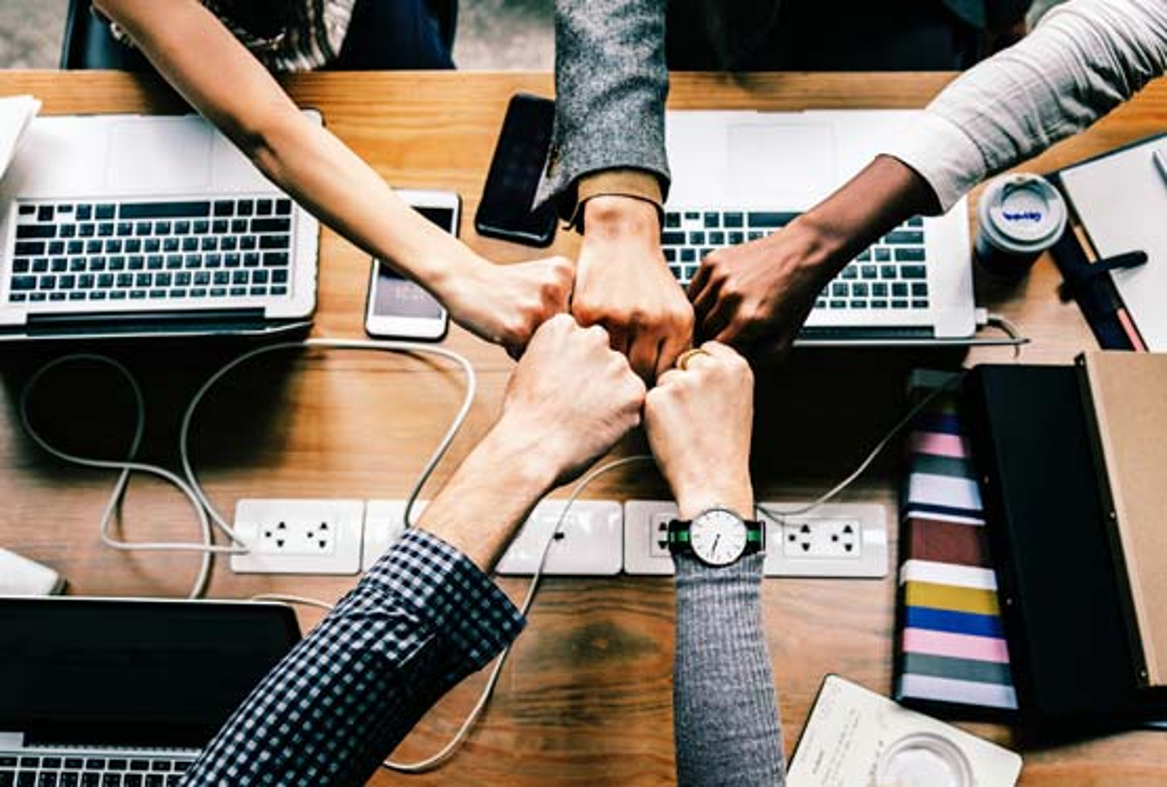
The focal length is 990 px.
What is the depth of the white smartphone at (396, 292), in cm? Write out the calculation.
Edge pixels: (420, 190), (404, 339)
Real size parallel to the image plane ≈ 16.2 cm
Apparent size = √((420 − 404)² + (339 − 190)²) = 150 px
Distance from the camera = focal length × real size / apparent size = 990 × 16.2 / 150 = 106.9 cm
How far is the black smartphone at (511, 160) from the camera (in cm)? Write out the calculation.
Edge pixels: (541, 96), (509, 242)
Real size parallel to the image plane ≈ 16.5 cm
Apparent size = √((541 − 509)² + (242 − 96)²) = 149 px
Distance from the camera = focal length × real size / apparent size = 990 × 16.5 / 149 = 109.6 cm
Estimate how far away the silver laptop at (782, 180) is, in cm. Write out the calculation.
Edge pixels: (661, 229), (969, 229)
Real size parallel to the image plane ≈ 31.9 cm
Apparent size = 969 − 661 = 308 px
Distance from the camera = focal length × real size / apparent size = 990 × 31.9 / 308 = 102.5 cm
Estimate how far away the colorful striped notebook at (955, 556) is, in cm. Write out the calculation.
Edge pixels: (950, 393), (1005, 719)
Real size parallel to the image plane ≈ 32.0 cm
Apparent size = √((1005 − 950)² + (719 − 393)²) = 331 px
Distance from the camera = focal length × real size / apparent size = 990 × 32.0 / 331 = 95.7 cm
